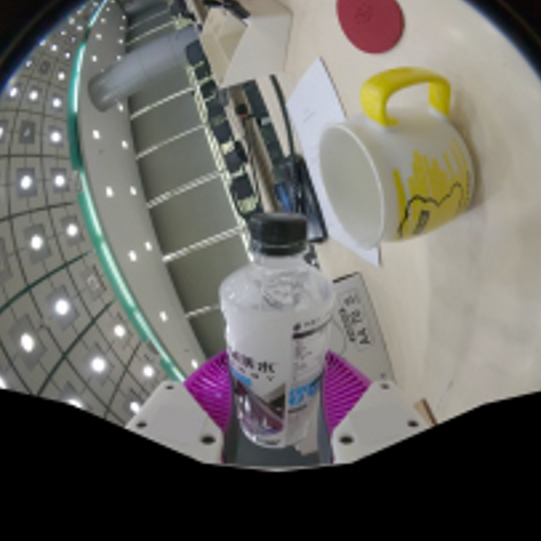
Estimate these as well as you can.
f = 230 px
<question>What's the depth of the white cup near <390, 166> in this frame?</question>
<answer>8.9 centimetres.</answer>
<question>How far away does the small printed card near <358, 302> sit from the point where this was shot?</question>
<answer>37.9 centimetres.</answer>
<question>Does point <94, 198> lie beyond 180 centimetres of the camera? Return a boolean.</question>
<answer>True</answer>
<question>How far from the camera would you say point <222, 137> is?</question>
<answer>412.1 centimetres.</answer>
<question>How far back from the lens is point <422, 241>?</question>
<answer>18.8 centimetres.</answer>
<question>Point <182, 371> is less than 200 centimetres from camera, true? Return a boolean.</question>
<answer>False</answer>
